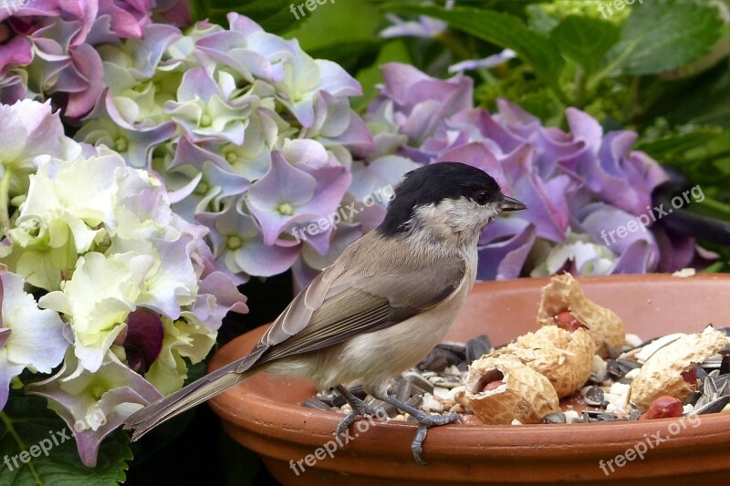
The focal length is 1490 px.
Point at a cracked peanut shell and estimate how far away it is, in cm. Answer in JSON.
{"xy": [510, 393], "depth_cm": 36.4}
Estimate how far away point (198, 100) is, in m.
0.419
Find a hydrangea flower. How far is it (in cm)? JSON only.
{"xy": [531, 173], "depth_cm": 46.0}
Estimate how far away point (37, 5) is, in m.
0.401
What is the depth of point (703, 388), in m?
0.382
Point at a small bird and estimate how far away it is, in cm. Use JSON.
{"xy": [373, 302], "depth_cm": 37.9}
